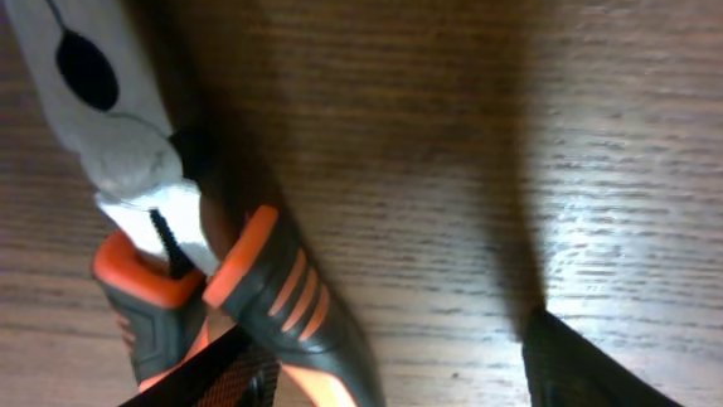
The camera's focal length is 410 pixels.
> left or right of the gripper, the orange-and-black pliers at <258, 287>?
left
